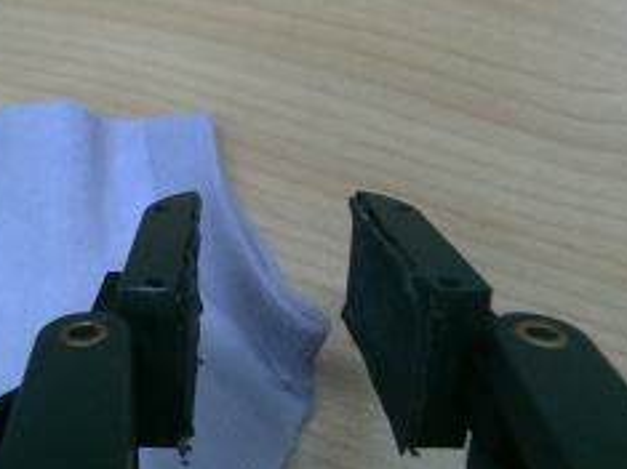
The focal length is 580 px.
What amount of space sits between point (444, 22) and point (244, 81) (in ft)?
0.20

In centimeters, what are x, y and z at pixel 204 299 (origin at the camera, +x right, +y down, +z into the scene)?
(-2.1, 1.2, 10.7)

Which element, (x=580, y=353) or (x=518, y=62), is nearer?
(x=580, y=353)

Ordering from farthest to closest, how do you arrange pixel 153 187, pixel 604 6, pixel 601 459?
1. pixel 604 6
2. pixel 153 187
3. pixel 601 459

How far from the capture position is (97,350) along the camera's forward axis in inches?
2.41

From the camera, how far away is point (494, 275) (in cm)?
13.5

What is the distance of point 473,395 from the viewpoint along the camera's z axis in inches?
3.02

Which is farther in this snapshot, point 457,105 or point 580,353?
point 457,105

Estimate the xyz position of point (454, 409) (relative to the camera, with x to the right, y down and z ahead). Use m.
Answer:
(0.017, 0.022, 0.078)

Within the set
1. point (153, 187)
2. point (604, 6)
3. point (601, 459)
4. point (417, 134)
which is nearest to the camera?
point (601, 459)

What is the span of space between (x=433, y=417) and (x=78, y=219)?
0.08m

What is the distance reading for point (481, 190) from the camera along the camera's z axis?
144 millimetres

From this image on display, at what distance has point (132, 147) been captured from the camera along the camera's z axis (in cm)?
13.2

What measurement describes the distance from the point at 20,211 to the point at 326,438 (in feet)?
0.28

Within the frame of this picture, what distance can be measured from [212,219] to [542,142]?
0.09 metres

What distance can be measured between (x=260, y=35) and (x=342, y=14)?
2.5cm

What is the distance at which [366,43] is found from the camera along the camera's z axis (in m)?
0.16

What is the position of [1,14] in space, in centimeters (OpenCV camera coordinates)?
(-9.3, -6.6, 15.8)

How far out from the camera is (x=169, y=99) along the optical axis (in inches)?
5.86

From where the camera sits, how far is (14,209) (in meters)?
0.13

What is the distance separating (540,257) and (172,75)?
3.99 inches

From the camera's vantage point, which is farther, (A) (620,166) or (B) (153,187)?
(A) (620,166)

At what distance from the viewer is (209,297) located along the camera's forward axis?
10.7 cm
